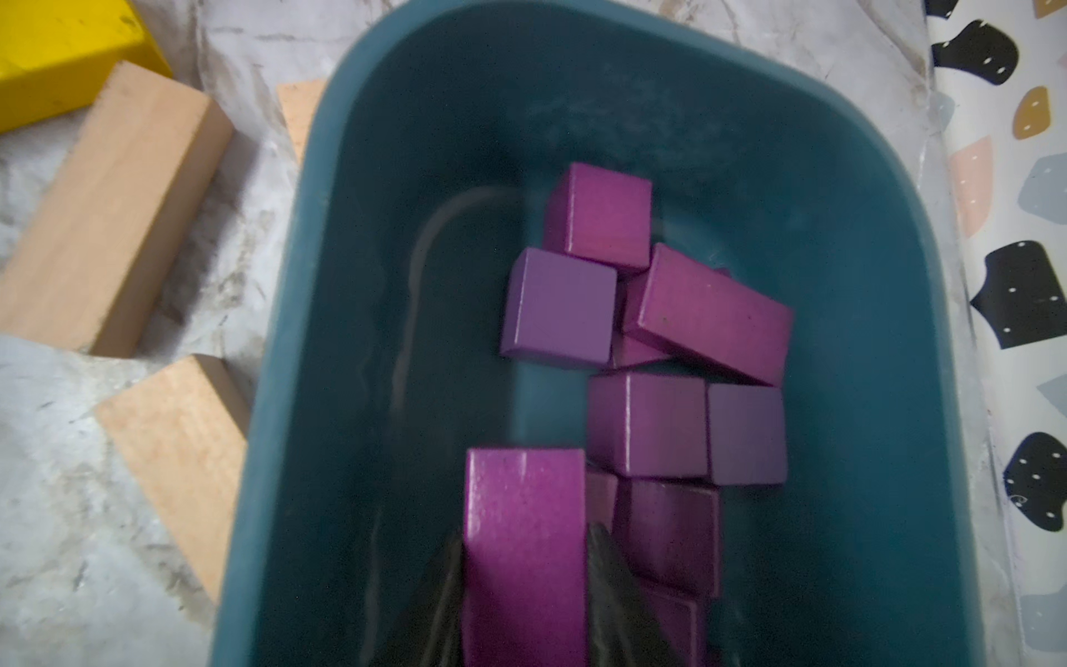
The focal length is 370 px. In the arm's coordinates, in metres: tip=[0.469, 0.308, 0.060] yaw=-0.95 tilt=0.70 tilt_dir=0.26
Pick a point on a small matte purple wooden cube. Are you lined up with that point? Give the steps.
Small matte purple wooden cube: pixel (524, 517)
Spot straight below the gripper: (528, 544)
Offset right in the image ≈ -0.004 m
Offset up in the image ≈ 0.009 m
Image right, in the arm's axes = (cos(yaw), sin(yaw)) = (cos(-0.95), sin(-0.95)) = (0.582, -0.813)
Image up, in the arm's axes = (-sin(yaw), cos(yaw)) = (0.813, 0.582)
Move = offset right × image right + offset up × image up = -0.004 × (0.582, -0.813) + 0.009 × (0.813, 0.582) = (0.005, 0.008) m
Target = tip + move = (0.469, 0.308) + (0.005, 0.008) = (0.474, 0.316) m
Distance to move = √(0.005² + 0.008²) = 0.009 m
Lined up (within 0.02 m)? 0.009 < 0.02, so yes
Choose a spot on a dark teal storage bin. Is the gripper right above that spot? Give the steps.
Dark teal storage bin: pixel (475, 93)
Spot straight below the gripper: (528, 544)
Offset right in the image ≈ -0.018 m
Offset up in the image ≈ 0.107 m
Image right, in the arm's axes = (cos(yaw), sin(yaw)) = (cos(-0.95), sin(-0.95)) = (0.582, -0.813)
Image up, in the arm's axes = (-sin(yaw), cos(yaw)) = (0.813, 0.582)
Move = offset right × image right + offset up × image up = -0.018 × (0.582, -0.813) + 0.107 × (0.813, 0.582) = (0.077, 0.077) m
Target = tip + move = (0.469, 0.308) + (0.077, 0.077) = (0.546, 0.385) m
Distance to move = √(0.077² + 0.077²) = 0.109 m
Lined up (within 0.02 m)? 0.109 ≥ 0.02, so no
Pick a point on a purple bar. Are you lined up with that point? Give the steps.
Purple bar: pixel (694, 313)
Spot straight below the gripper: (528, 544)
Offset right in the image ≈ 0.059 m
Offset up in the image ≈ 0.060 m
Image right, in the arm's axes = (cos(yaw), sin(yaw)) = (cos(-0.95), sin(-0.95)) = (0.582, -0.813)
Image up, in the arm's axes = (-sin(yaw), cos(yaw)) = (0.813, 0.582)
Move = offset right × image right + offset up × image up = 0.059 × (0.582, -0.813) + 0.060 × (0.813, 0.582) = (0.083, -0.013) m
Target = tip + move = (0.469, 0.308) + (0.083, -0.013) = (0.552, 0.295) m
Distance to move = √(0.083² + (-0.013)²) = 0.084 m
Lined up (within 0.02 m)? 0.084 ≥ 0.02, so no
